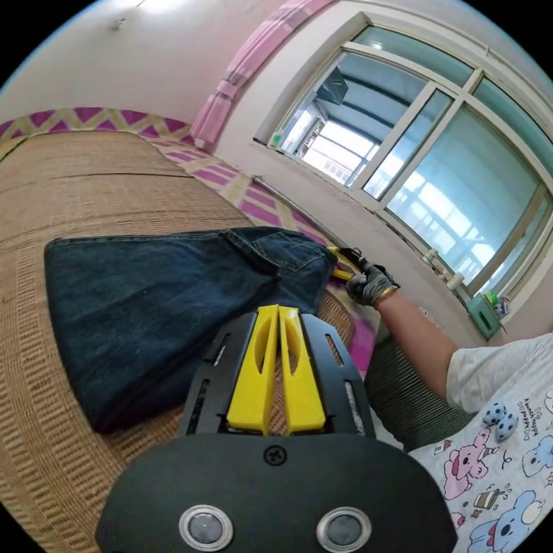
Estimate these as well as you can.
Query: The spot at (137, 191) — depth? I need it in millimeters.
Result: Maybe 350 mm.
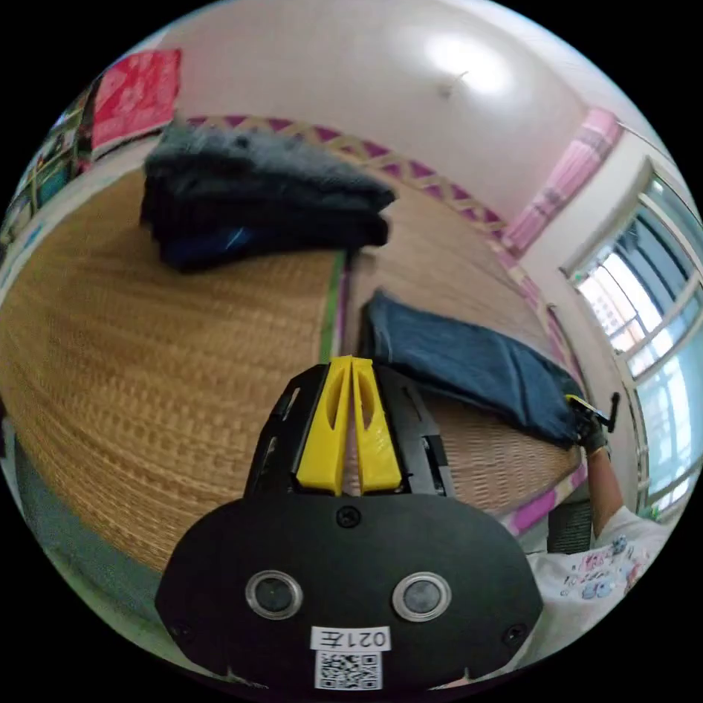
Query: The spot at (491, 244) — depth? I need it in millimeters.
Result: Maybe 1155 mm.
